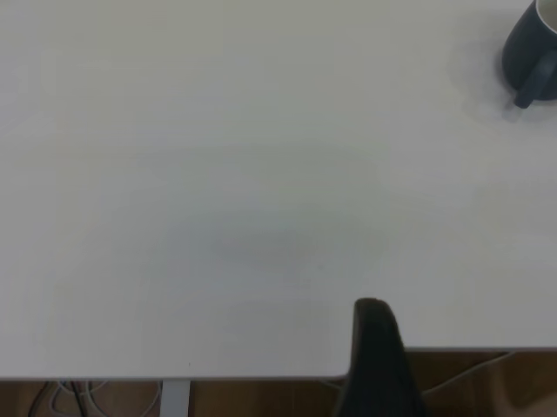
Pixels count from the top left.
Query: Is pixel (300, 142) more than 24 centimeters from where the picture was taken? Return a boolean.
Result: True
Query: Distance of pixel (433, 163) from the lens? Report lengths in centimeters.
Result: 54.1 centimeters.
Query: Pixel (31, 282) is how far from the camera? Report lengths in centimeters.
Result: 48.7 centimeters.
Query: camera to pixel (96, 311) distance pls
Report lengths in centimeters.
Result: 47.7 centimeters.
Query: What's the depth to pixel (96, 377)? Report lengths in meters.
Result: 0.454 meters.
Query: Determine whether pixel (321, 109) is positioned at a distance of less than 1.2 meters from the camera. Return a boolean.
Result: True
